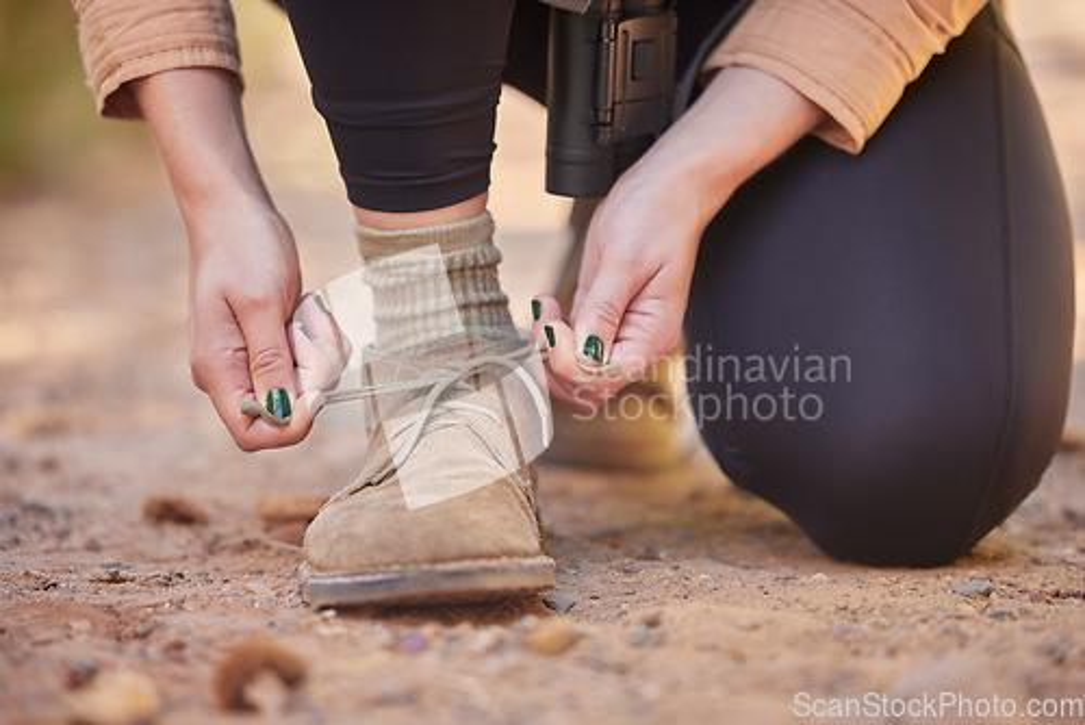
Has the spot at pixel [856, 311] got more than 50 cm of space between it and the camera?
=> Yes
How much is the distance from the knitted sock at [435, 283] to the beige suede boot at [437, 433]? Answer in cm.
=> 7.6 cm
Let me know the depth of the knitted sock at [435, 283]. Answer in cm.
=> 79.4 cm
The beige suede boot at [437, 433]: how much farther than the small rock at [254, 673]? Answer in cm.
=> 13.8 cm
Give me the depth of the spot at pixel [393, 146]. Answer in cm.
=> 77.3 cm
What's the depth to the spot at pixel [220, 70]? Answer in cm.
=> 82.5 cm
